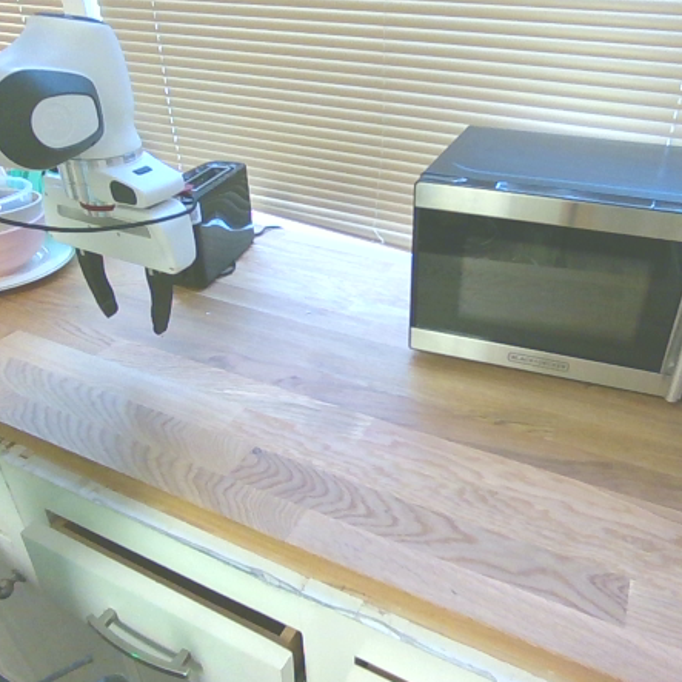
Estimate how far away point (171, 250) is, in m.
0.644
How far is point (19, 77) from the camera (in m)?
0.507
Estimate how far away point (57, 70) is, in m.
0.536
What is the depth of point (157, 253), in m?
0.658
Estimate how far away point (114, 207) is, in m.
0.641
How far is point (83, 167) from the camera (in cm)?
61.5
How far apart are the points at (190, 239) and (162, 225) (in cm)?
4.0
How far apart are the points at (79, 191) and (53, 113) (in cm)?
11.6
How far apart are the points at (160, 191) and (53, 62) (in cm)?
14.5
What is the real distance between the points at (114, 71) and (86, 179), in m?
0.110
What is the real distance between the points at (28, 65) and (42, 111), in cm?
4.1
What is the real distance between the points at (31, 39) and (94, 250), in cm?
23.5
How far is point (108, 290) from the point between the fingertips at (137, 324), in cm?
5.5
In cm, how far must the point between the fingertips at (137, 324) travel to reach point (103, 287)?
6.0
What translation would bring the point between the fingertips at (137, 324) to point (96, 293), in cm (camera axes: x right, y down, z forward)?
-4.7, -3.8, -1.1
